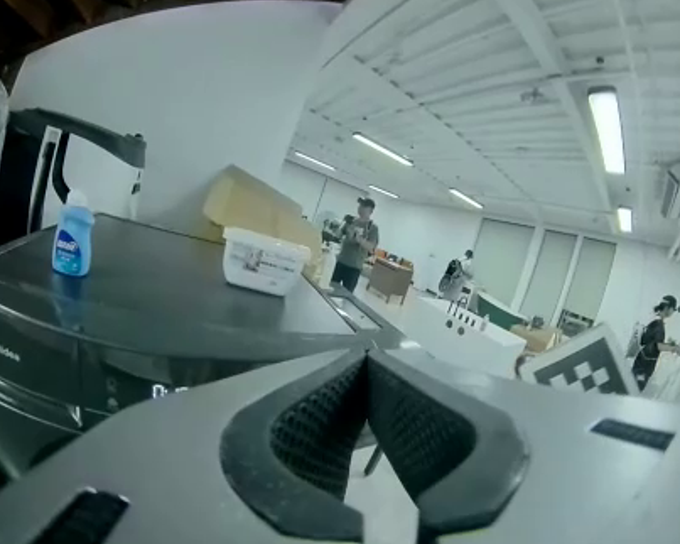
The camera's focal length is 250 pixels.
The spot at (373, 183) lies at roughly 531.7 cm from the camera.
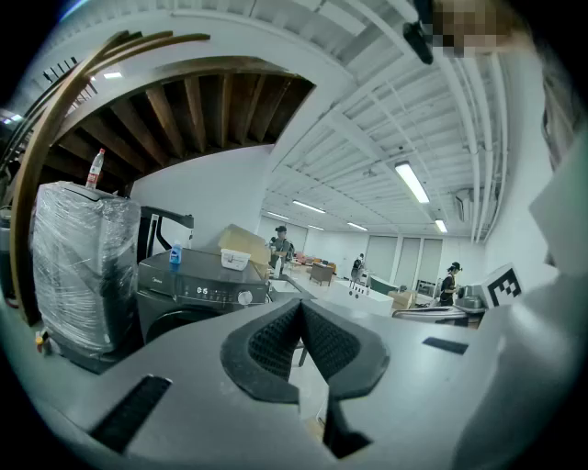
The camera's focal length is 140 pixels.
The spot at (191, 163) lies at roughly 145.2 cm from the camera.
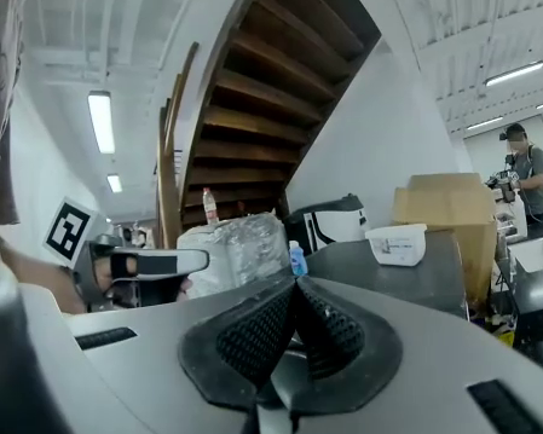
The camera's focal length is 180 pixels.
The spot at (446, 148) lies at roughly 130.3 cm from the camera.
